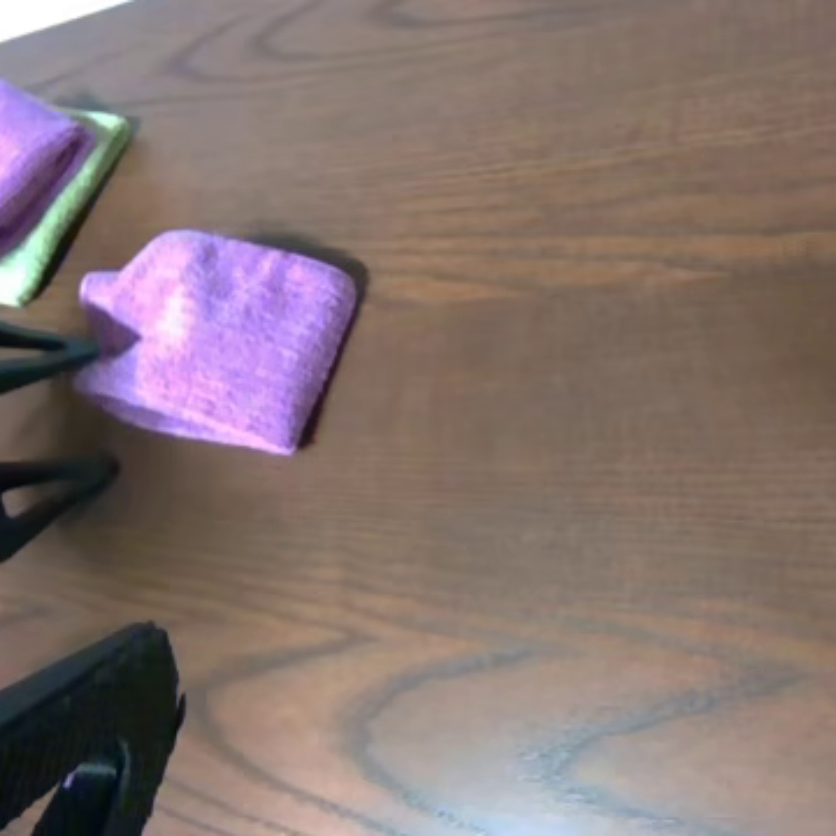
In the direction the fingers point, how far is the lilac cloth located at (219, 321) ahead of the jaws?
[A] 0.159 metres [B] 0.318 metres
B
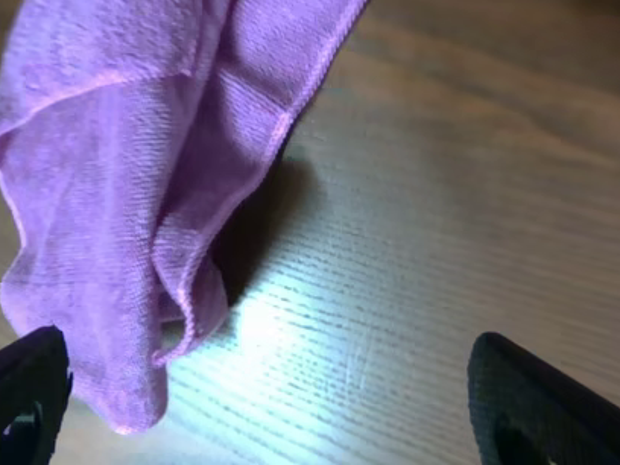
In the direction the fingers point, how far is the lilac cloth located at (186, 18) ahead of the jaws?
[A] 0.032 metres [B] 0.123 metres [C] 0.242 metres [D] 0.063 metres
B
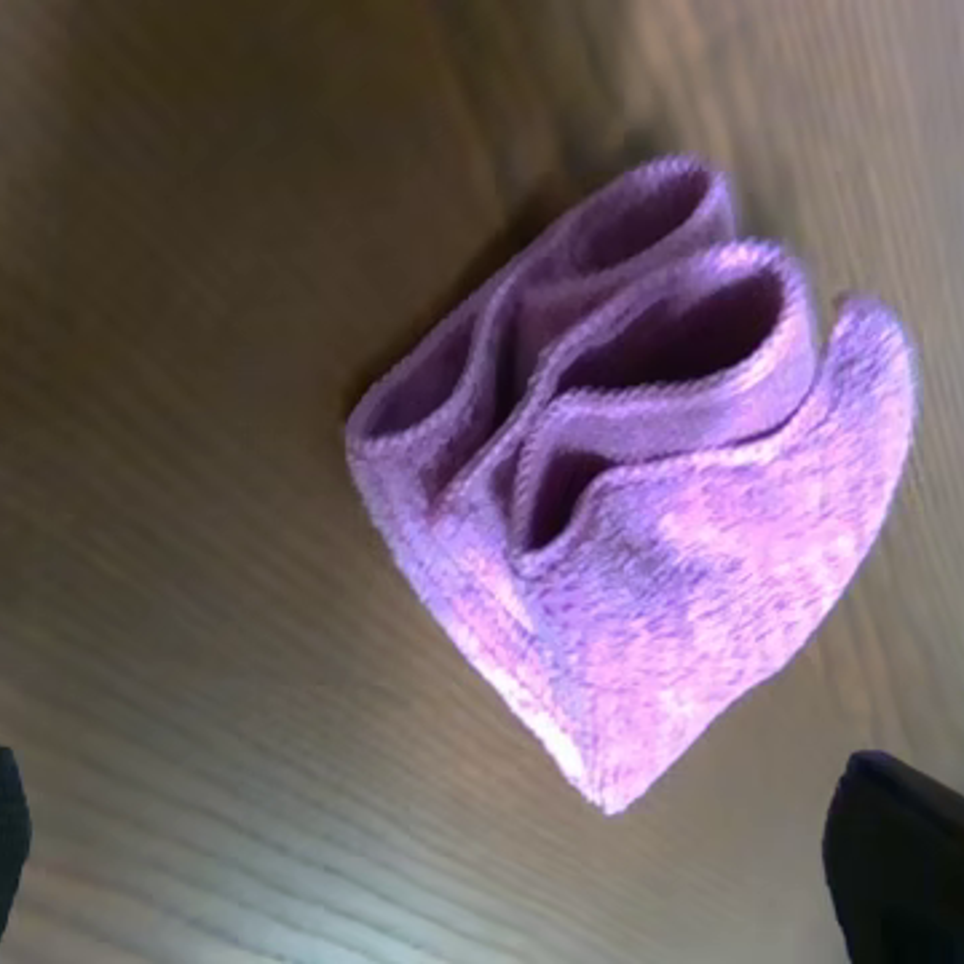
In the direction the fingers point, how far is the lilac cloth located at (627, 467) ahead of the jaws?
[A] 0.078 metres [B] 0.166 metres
A
